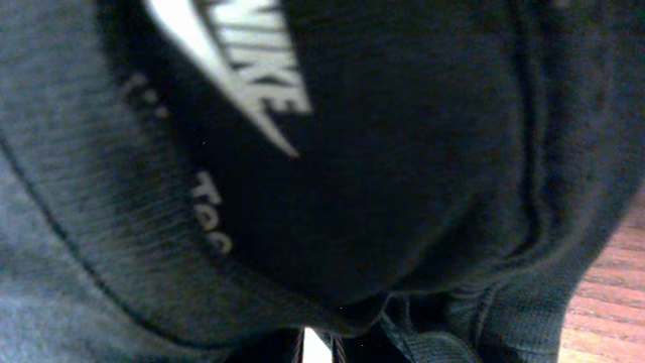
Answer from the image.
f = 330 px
Question: Roughly how far is the spot at pixel (279, 225) from the spot at pixel (210, 320) in the actual scene, in centimetres? A rough figure will do.
Answer: 2

Question: At what distance from the camera does the spot at pixel (210, 320) appear, in centimetres? A rough figure will do.
Answer: 6

Question: How far away from the viewer does the spot at pixel (435, 68) sit, in centimetres? A rough figure will do.
Answer: 6

Question: the depth at the spot at pixel (268, 151), in centimetres? A rough figure will do.
Answer: 6

Question: Depth of the spot at pixel (255, 222) from the viewer, in centimetres? A rough figure will do.
Answer: 6

Question: For this image, determine the depth of the spot at pixel (115, 327). Report lengths in centimetres. A rough figure will do.
Answer: 6

Question: 11 cm: is the spot at pixel (269, 267) farther than that from the camera?
Answer: no

